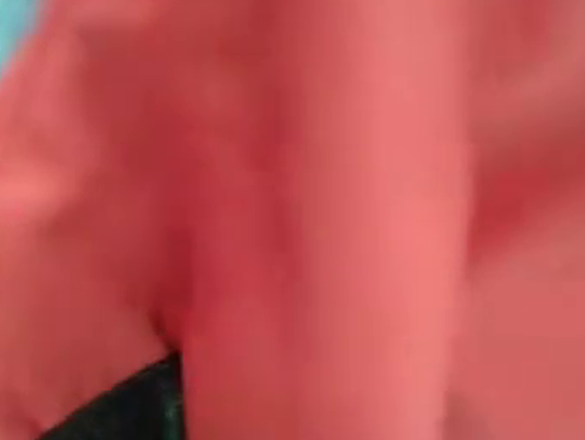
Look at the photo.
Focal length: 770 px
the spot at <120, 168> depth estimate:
4.7 inches
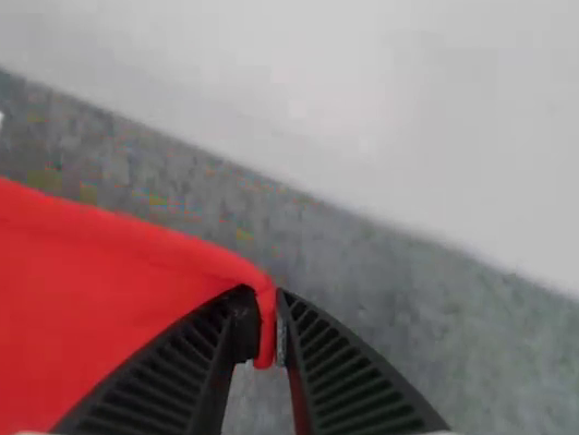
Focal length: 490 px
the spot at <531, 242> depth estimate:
12.1 inches
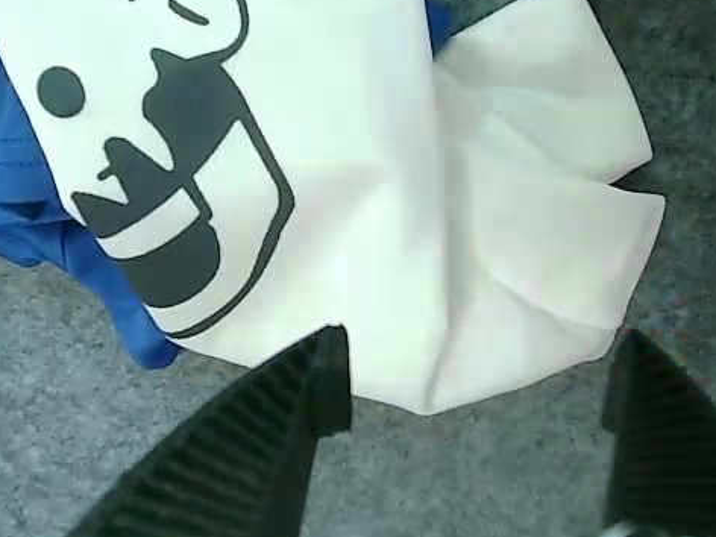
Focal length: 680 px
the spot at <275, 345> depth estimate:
8.1 inches
